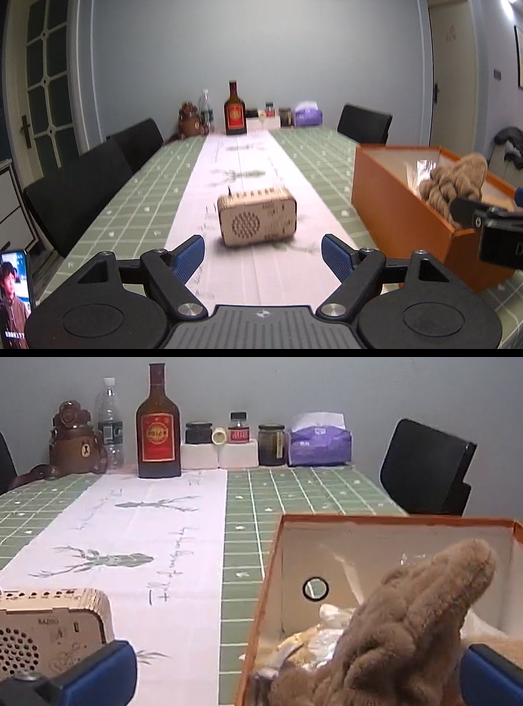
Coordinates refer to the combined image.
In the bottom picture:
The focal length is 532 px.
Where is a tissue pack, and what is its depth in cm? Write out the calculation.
Pixel: (320, 446)
Opposite edges: (289, 439), (352, 439)
Apparent size = 352 − 289 = 63 px
Actual size ≈ 15.2 cm
Distance from the camera = focal length × actual size / apparent size = 532 × 15.2 / 63 = 128.4 cm
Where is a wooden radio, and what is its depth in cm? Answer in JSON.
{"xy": [41, 633], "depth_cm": 36.1}
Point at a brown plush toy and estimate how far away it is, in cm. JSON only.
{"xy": [394, 647], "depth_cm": 20.4}
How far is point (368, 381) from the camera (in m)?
1.33
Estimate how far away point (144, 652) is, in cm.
44.7
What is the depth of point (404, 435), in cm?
114.7
